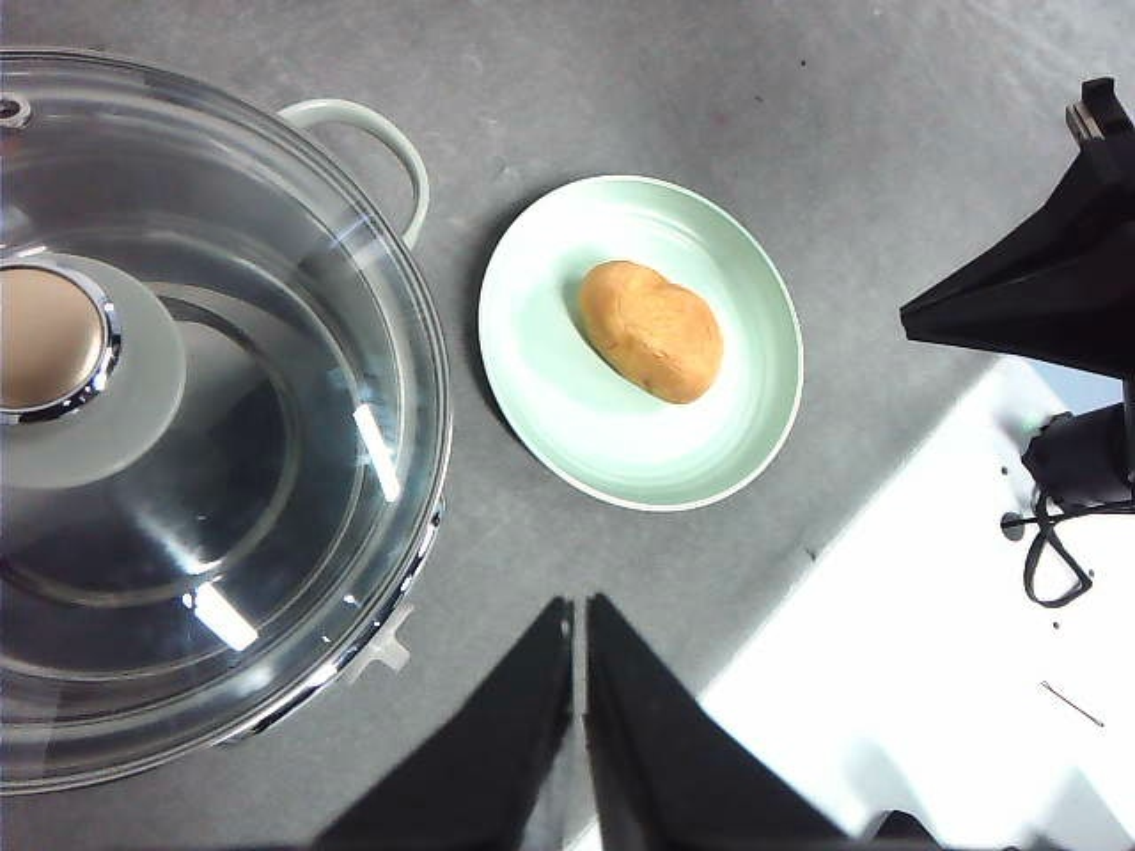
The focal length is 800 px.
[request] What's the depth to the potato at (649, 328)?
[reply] 44.2cm.
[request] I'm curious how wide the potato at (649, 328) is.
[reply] 6.0cm.
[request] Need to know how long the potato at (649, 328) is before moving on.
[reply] 9.3cm.
